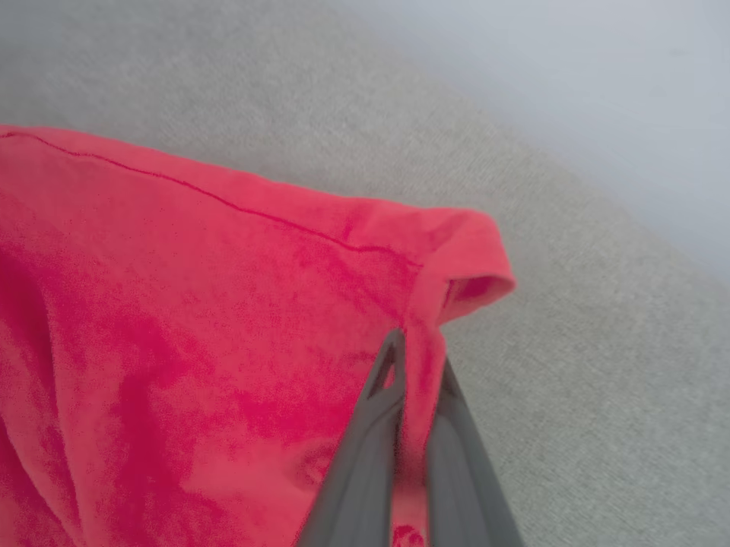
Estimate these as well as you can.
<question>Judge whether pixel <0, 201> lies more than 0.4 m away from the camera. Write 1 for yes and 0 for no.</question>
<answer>0</answer>
